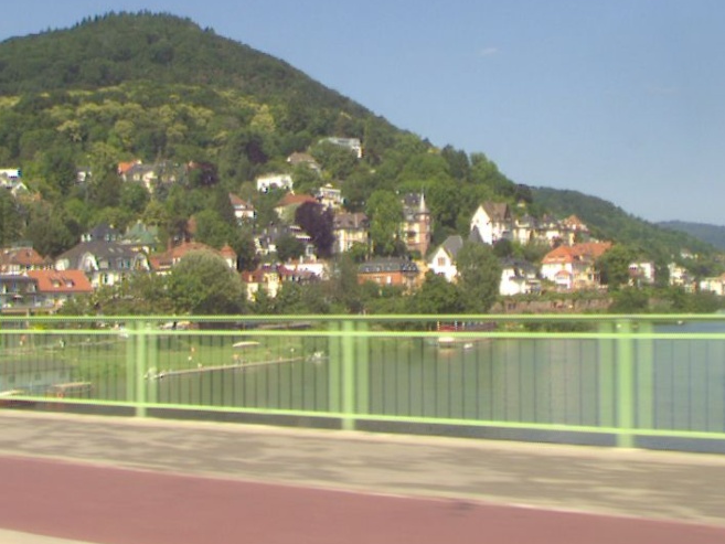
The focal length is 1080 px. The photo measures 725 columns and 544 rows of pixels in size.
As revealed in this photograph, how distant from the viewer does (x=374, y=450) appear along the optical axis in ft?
30.1

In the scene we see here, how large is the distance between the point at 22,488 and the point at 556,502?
366 centimetres

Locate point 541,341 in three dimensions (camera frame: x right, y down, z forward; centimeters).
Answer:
(145, 56, 921)

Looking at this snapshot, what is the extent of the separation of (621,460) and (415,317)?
7.18 feet

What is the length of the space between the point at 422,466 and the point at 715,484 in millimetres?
2061

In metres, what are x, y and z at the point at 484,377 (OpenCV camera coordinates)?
(1.03, 0.88, 9.48)

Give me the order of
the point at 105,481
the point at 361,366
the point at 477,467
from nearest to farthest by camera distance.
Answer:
the point at 105,481, the point at 477,467, the point at 361,366

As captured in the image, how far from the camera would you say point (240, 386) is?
10738mm

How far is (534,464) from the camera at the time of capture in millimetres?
8476

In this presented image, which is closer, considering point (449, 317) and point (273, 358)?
point (449, 317)

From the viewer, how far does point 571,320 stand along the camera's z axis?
30.1ft

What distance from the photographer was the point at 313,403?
10.4 m

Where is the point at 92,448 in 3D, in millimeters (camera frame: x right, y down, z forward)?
(-2377, 1489, 9273)

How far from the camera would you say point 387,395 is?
983 centimetres

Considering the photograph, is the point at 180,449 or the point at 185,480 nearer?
the point at 185,480

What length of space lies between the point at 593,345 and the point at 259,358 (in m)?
3.15

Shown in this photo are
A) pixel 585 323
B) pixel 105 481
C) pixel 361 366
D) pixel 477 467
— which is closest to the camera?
pixel 105 481

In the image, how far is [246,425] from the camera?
1074cm

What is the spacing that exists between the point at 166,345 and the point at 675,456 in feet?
16.7

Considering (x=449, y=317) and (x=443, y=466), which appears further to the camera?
(x=449, y=317)

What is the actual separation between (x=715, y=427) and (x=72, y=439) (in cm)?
551

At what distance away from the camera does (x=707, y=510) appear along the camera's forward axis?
6802 mm

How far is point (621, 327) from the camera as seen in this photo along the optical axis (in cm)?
896
